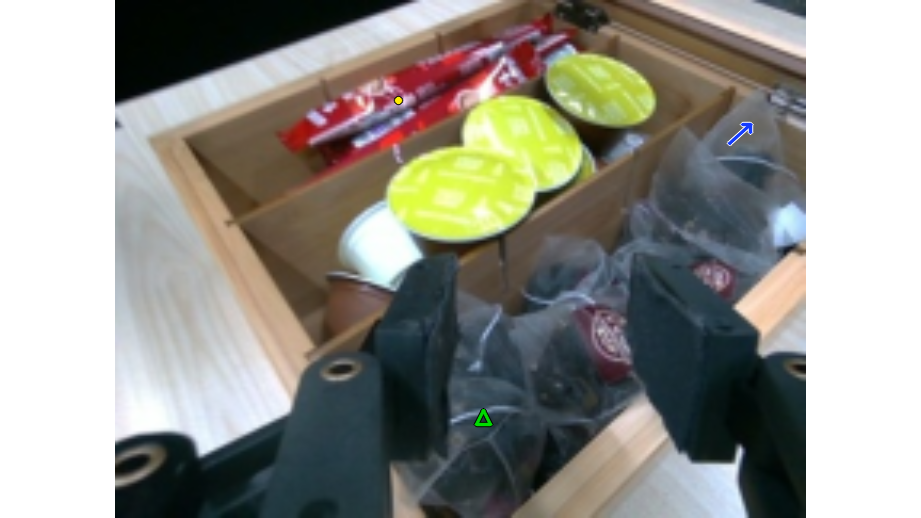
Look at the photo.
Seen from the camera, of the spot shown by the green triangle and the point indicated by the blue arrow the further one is the point indicated by the blue arrow.
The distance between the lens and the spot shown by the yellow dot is 0.219 m.
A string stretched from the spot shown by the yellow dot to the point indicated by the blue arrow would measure 0.153 m.
